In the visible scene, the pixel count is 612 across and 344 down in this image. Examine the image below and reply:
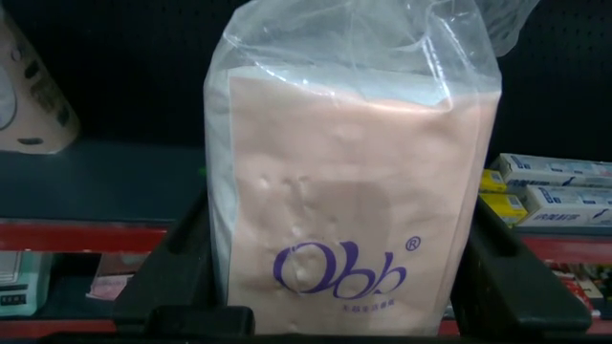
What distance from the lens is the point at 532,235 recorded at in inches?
17.02

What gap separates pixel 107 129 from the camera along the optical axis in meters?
0.467

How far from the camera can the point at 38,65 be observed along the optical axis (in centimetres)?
38.5

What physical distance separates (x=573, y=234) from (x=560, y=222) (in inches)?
1.27

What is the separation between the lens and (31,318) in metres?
0.652

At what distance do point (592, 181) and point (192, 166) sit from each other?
0.593 meters

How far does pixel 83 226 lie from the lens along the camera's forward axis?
38.9 cm

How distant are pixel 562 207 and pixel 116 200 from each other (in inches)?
23.21

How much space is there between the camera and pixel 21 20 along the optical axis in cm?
36.5

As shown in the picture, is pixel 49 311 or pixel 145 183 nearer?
pixel 145 183

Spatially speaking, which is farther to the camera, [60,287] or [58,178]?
[60,287]

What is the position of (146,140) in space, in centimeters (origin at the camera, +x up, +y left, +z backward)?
(4.5, 23.8, -47.5)

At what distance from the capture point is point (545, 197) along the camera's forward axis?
1.371 feet

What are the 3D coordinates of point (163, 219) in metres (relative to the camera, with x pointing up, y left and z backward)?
(-0.062, 0.180, -0.400)

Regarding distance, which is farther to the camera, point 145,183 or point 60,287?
point 60,287

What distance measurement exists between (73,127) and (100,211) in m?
0.148

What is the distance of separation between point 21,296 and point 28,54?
21.52 inches

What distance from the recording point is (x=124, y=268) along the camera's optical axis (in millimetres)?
713

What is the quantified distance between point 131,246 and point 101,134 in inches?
7.27

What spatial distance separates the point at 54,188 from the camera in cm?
40.7

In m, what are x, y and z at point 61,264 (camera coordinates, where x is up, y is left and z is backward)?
(-0.217, 0.562, -0.724)
